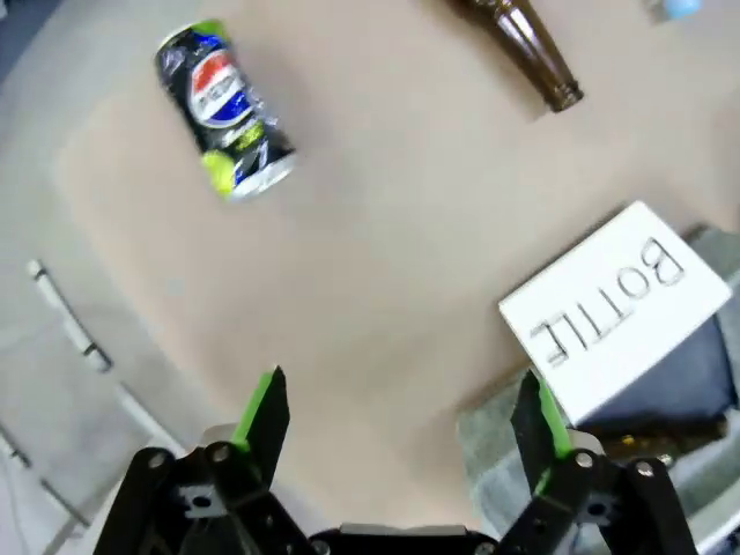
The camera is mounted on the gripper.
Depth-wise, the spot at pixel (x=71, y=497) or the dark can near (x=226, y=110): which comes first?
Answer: dark can near (x=226, y=110)
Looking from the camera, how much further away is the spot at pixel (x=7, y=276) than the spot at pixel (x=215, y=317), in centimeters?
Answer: 93.9
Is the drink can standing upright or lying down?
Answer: The can is lying on its side.
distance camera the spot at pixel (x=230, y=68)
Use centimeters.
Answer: 21.5
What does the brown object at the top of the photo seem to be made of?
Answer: Brown glass
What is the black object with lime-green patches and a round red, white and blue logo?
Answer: It is a Pepsi drink can.
